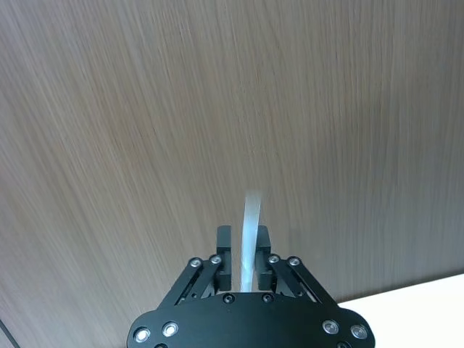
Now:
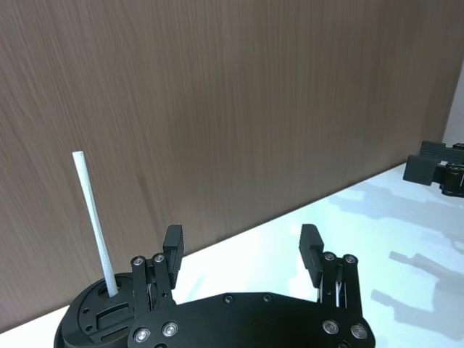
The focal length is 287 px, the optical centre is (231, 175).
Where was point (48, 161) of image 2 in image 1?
[181, 196]
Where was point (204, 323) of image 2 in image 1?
on the gripper
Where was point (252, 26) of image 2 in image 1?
[442, 25]
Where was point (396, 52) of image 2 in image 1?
out of view
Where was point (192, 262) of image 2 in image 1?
hidden
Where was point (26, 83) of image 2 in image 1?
[166, 118]
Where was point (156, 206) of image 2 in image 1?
[285, 250]
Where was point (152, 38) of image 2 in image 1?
[301, 56]
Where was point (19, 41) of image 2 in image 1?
[163, 75]
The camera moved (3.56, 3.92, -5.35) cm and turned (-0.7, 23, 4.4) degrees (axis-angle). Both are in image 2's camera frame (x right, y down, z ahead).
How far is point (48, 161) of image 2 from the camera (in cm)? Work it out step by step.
Match in image 1: (181, 196)
Lens distortion: small
With the camera's turn undone = (181, 196) rotated by (0.7, -23, -4.4) degrees = (48, 205)
Shift in y = 205 − 161 = 44 px
Pixels from centre = 205 − 175 = 30 px
Depth = (focal length × move down − pixels from centre × move ahead) / shift = (287 × 3.92 − 30 × (-5.35)) / 44 = (1125.04 − (-160.5)) / 44 = 1285.54 / 44 = 29.2 cm
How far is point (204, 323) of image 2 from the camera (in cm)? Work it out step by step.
Match in image 1: it moves with the camera, so can't triangulate
Depth by eye ≈ 11.3 cm
